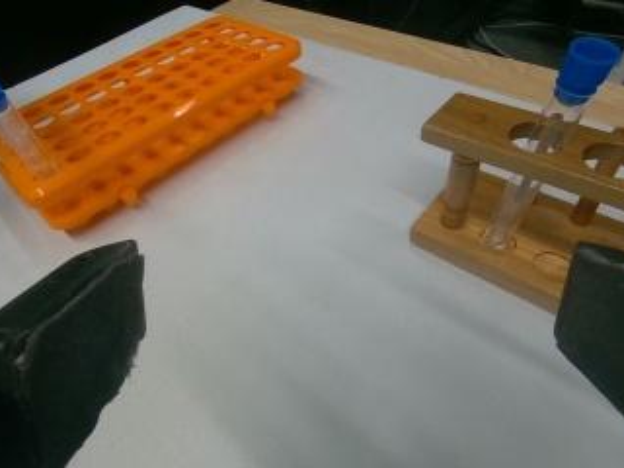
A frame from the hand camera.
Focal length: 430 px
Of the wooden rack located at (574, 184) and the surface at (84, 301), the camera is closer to the surface at (84, 301).
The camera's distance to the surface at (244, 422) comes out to twenty centimetres.
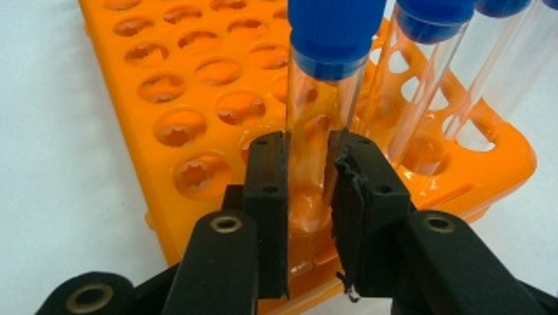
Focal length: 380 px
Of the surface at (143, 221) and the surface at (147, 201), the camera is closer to the surface at (147, 201).
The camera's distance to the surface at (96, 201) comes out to seventeen centimetres.
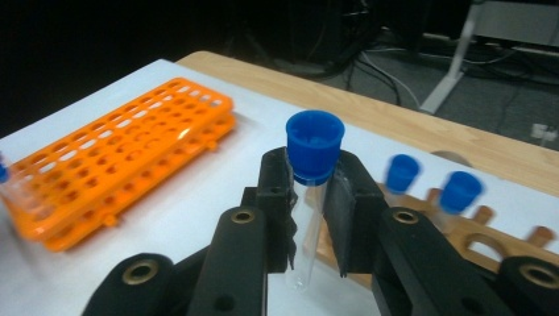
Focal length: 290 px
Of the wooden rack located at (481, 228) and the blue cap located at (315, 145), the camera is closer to the blue cap.
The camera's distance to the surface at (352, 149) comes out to thirty-four centimetres.
